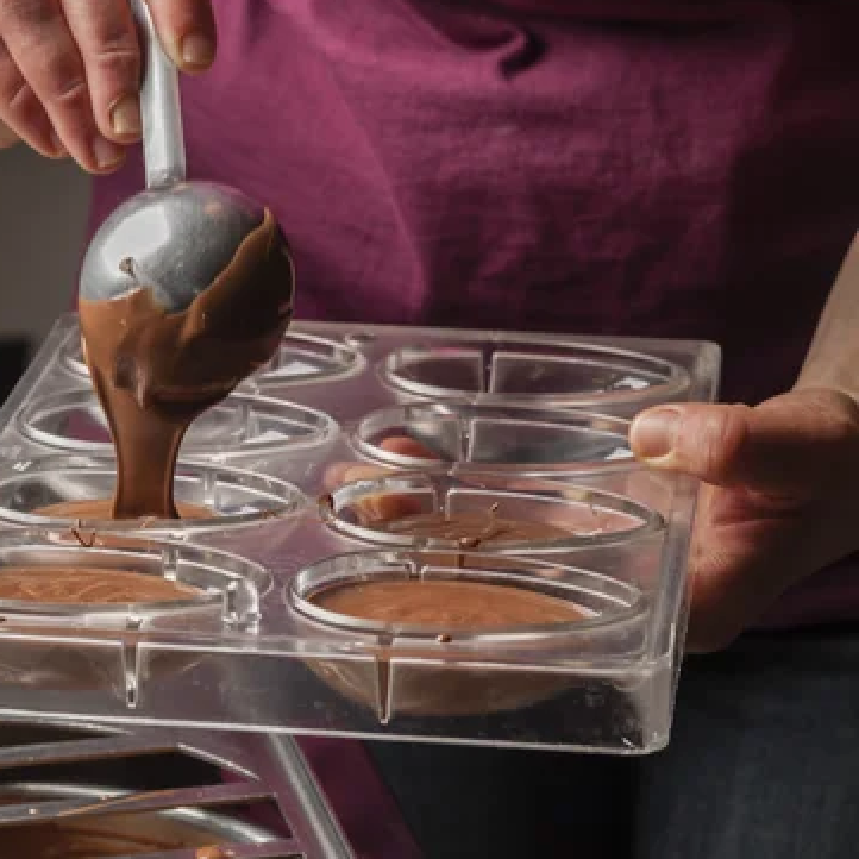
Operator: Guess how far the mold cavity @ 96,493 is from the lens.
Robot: ~79.1 centimetres
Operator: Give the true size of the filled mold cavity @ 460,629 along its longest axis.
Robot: ~7.0 centimetres
